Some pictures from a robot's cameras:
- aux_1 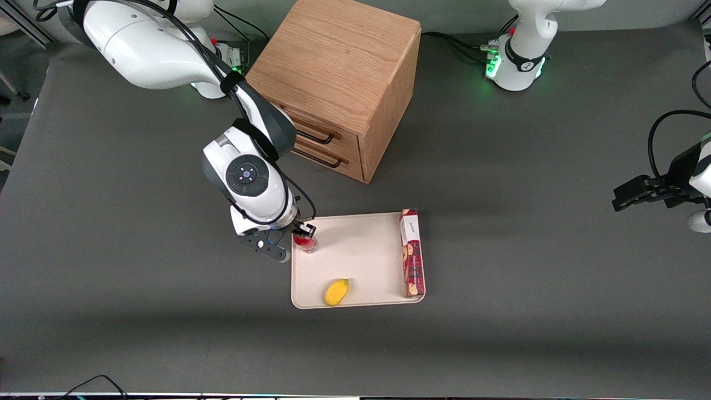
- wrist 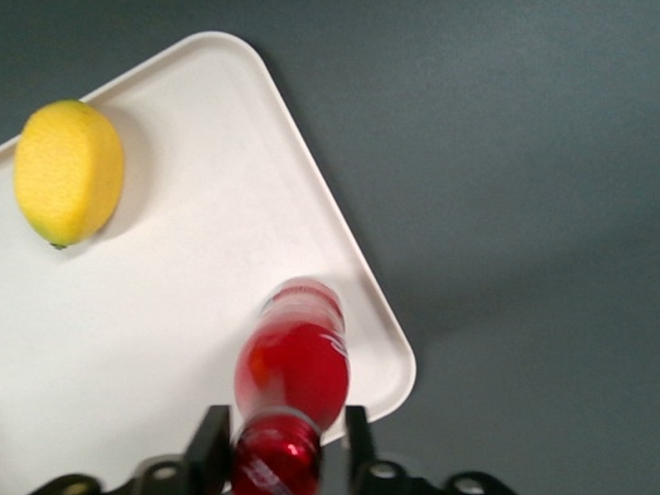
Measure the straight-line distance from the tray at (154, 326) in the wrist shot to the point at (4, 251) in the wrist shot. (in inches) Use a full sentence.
Measured in 3D, the distance from the tray at (154, 326) in the wrist shot to the point at (4, 251) in the wrist shot is 4.3 inches.

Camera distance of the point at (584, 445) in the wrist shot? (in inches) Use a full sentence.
In camera coordinates, the point at (584, 445) in the wrist shot has a depth of 13.0 inches.

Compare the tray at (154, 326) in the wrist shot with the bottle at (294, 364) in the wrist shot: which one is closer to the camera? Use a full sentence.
Between the tray at (154, 326) in the wrist shot and the bottle at (294, 364) in the wrist shot, the lens is nearest to the bottle.

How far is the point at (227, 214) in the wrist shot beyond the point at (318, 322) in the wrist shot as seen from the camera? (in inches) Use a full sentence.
The distance from the camera to the point at (227, 214) in the wrist shot exceeds that to the point at (318, 322) in the wrist shot by 4.2 inches.

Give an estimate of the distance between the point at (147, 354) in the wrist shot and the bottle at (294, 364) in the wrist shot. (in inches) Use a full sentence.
The 3D distance between the point at (147, 354) in the wrist shot and the bottle at (294, 364) in the wrist shot comes to 7.0 inches.

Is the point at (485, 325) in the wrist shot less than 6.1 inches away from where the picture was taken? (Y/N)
N

